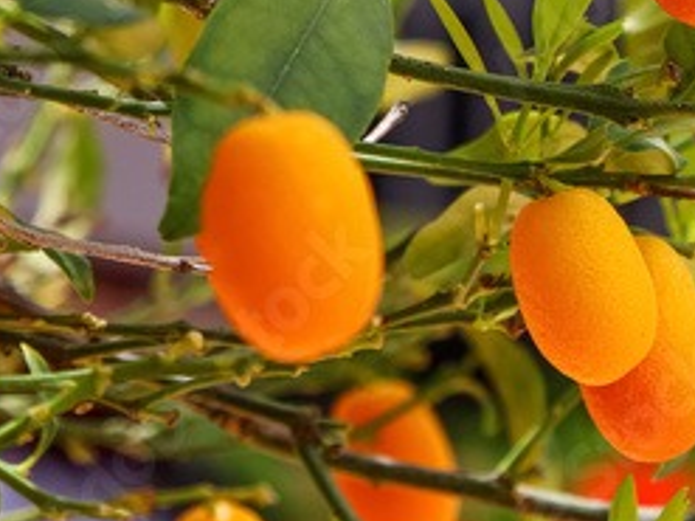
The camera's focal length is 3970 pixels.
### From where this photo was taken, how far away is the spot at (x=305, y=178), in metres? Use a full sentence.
Seen from the camera, the spot at (x=305, y=178) lies at a depth of 0.619 m.

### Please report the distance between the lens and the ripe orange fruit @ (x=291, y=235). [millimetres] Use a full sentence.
From where the picture was taken, the ripe orange fruit @ (x=291, y=235) is about 619 mm away.

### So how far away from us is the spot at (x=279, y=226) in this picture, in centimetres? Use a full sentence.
In this image, the depth of the spot at (x=279, y=226) is roughly 61.9 cm.

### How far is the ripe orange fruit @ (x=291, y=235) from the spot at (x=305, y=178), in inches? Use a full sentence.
The ripe orange fruit @ (x=291, y=235) and the spot at (x=305, y=178) are 0.4 in apart.

